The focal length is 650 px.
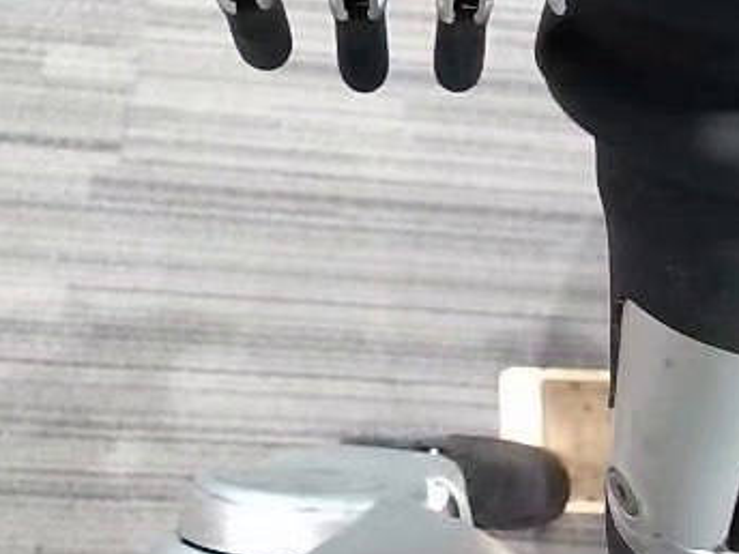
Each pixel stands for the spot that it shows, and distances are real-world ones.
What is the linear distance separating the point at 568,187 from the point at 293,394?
0.989 feet

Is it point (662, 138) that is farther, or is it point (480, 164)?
point (480, 164)

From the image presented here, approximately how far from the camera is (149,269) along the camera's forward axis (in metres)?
0.565

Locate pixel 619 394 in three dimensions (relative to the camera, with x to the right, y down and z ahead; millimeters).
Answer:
(37, 17, 93)

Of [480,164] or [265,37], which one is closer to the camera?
[265,37]

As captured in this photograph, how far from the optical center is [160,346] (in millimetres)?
551

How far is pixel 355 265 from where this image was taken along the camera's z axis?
56.2 centimetres

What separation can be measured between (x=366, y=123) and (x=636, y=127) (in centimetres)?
54.6

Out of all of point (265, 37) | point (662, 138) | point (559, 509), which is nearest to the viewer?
point (662, 138)

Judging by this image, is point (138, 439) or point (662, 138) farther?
point (138, 439)

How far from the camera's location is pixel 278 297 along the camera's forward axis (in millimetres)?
557

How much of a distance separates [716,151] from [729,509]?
2.24 inches

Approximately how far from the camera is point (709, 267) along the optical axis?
6.9 centimetres

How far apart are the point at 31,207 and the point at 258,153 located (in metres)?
0.195

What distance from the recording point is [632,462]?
9.5 centimetres

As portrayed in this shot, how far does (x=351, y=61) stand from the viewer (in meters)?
0.195

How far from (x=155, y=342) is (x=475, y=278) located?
27.1 centimetres

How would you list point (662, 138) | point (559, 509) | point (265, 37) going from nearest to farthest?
point (662, 138) < point (265, 37) < point (559, 509)

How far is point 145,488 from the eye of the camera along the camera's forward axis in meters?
0.528

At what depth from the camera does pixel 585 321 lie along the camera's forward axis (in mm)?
547

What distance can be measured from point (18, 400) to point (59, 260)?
114 mm

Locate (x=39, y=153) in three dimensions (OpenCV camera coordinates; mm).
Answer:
(-286, -109, 591)

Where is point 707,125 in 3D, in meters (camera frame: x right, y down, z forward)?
(0.032, -0.014, 0.058)
